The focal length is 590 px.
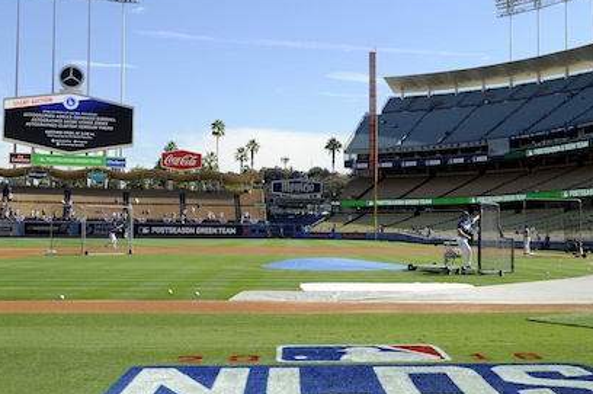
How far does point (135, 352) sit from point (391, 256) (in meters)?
26.9

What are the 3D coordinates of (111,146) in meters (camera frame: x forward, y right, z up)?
(57.05, -17.44, 4.81)

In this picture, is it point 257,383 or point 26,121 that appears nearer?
point 257,383

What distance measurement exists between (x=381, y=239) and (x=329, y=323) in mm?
53836

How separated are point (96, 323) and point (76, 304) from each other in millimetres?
3192

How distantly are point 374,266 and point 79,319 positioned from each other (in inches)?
612

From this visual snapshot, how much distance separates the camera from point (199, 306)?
13.6m

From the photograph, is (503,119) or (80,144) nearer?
(80,144)

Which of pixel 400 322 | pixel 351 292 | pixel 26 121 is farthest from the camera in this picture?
pixel 26 121

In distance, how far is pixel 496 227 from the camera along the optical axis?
931 inches

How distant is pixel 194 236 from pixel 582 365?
197 feet

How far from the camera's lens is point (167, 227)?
65.5 metres

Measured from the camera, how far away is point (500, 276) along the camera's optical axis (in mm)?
20237

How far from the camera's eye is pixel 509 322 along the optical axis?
422 inches

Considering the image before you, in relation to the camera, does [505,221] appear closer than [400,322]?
No

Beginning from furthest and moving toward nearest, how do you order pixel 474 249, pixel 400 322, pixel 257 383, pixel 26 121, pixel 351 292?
pixel 26 121 > pixel 474 249 > pixel 351 292 > pixel 400 322 > pixel 257 383

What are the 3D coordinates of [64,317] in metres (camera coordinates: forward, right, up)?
(11.70, -4.45, -2.33)

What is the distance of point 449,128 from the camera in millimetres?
77187

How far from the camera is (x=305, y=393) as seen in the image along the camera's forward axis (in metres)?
5.98

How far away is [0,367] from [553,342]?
7470 millimetres

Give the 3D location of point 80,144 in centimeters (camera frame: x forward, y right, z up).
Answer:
(5641, -2001, 487)

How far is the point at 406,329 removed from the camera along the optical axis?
391 inches

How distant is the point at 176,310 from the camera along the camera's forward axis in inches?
506
